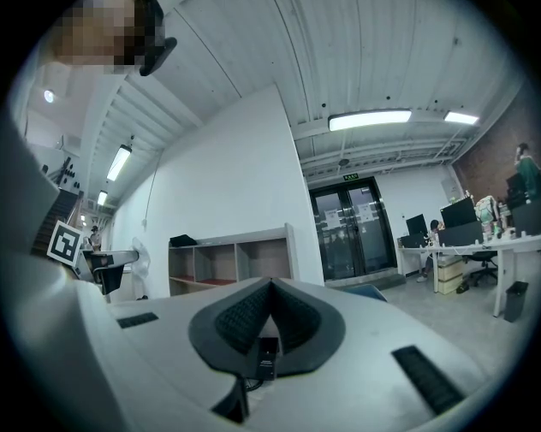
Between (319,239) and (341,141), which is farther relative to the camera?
(319,239)

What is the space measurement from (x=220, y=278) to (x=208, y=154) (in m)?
1.028

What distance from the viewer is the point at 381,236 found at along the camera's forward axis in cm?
254.4

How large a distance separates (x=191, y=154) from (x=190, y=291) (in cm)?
129.3

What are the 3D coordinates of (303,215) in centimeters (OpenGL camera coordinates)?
(17.0, 0.4, -64.6)

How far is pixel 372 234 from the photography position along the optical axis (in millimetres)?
2640

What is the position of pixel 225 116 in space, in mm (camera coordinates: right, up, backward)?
(-483, 1055, -1115)

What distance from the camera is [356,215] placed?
287.7 centimetres

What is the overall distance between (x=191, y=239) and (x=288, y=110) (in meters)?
1.828

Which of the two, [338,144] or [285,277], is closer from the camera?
[285,277]

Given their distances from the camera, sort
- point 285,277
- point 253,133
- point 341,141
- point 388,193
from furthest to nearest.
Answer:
1. point 388,193
2. point 341,141
3. point 253,133
4. point 285,277

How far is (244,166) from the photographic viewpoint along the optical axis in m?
0.844

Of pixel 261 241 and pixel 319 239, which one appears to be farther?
pixel 319 239

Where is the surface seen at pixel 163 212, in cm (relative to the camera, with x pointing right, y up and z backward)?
(-112.9, 2.9, -112.0)

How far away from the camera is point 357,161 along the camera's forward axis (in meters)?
2.470

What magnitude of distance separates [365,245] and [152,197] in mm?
4197

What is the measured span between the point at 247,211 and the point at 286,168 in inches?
13.78

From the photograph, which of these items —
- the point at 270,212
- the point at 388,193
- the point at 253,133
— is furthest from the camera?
the point at 388,193

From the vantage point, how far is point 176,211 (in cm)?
102.0

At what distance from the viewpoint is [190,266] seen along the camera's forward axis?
0.822 meters

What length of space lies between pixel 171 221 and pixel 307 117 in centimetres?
208.6

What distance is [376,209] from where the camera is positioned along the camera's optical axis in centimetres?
269.8

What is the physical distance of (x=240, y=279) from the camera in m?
0.559
